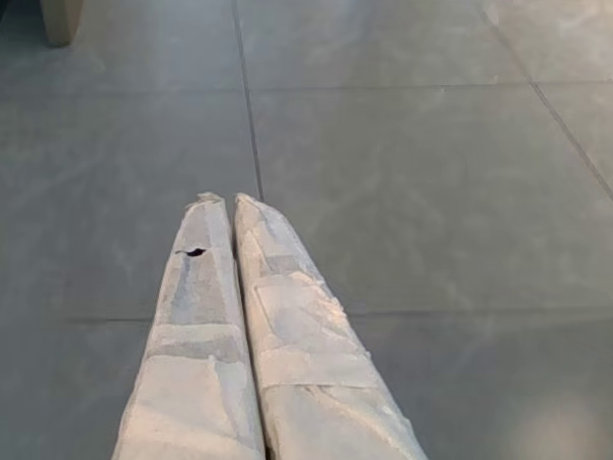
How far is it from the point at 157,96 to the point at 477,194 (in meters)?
0.658

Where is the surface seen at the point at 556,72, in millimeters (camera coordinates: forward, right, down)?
(1578, 525, -338)

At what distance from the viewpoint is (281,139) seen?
1310 millimetres

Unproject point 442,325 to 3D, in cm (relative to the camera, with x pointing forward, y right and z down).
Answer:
(101.2, 18.9, 14.0)

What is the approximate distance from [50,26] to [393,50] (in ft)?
2.595

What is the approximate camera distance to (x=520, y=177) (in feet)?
4.230

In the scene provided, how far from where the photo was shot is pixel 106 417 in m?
0.820

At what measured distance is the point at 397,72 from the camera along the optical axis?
1.525 metres

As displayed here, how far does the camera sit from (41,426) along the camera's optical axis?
0.801 meters

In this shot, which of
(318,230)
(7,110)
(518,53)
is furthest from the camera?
(518,53)

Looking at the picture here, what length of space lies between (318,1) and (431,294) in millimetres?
1000

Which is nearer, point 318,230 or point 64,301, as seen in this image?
point 64,301

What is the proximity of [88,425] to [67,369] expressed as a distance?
9.4cm

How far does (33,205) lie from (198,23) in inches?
28.89

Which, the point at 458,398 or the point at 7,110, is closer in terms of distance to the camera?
the point at 458,398

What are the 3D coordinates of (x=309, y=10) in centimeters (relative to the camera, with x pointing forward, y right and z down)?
(172.3, -0.1, -55.1)

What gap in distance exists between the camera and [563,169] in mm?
1316

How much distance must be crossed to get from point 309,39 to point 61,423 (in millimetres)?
1114

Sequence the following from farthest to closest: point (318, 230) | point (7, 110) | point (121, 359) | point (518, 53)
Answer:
point (518, 53), point (7, 110), point (318, 230), point (121, 359)

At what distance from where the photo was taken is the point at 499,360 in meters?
0.978

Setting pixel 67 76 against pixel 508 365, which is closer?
pixel 508 365

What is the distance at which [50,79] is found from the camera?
4.569ft

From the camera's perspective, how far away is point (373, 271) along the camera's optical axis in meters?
1.076
